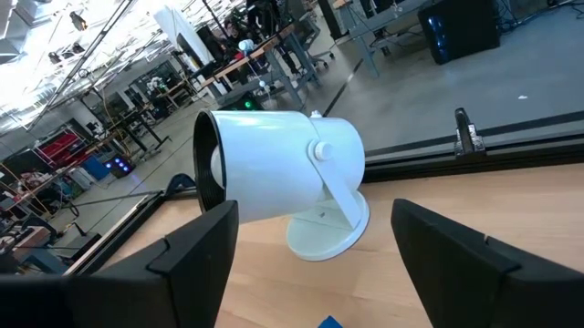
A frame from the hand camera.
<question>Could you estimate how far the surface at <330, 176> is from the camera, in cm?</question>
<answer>Around 27.4 centimeters</answer>
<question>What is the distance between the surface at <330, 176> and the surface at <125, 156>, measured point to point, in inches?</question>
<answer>Around 207.1 inches</answer>
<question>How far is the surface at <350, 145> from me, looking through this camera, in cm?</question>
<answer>Around 29.1 centimeters</answer>
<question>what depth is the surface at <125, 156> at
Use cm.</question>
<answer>Around 477.9 centimeters</answer>
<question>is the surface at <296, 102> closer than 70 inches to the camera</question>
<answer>No</answer>
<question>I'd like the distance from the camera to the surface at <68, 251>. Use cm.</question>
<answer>Around 222.6 centimeters</answer>
